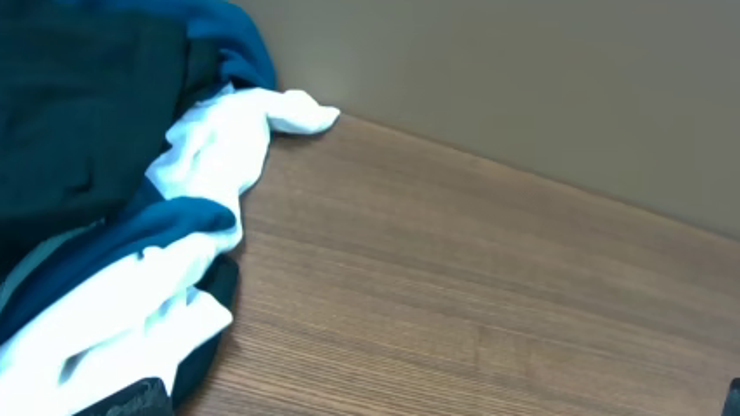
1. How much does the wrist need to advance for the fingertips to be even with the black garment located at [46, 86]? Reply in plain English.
The black garment located at [46, 86] lies ahead of the gripper tips, along the gripper axis, by 27.0 centimetres.
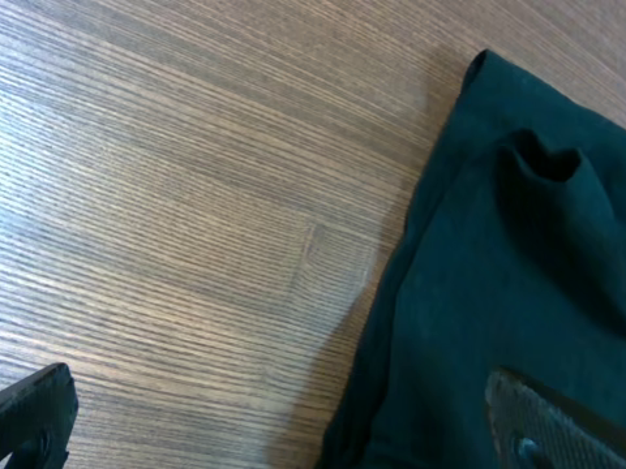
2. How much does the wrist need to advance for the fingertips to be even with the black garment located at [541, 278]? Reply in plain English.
The black garment located at [541, 278] lies ahead of the gripper tips, along the gripper axis, by 15.3 centimetres.
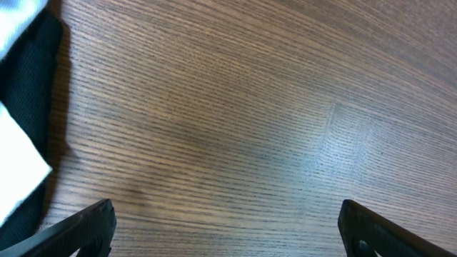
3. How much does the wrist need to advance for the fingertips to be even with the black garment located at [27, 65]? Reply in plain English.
The black garment located at [27, 65] lies ahead of the gripper tips, along the gripper axis, by 2.0 centimetres.
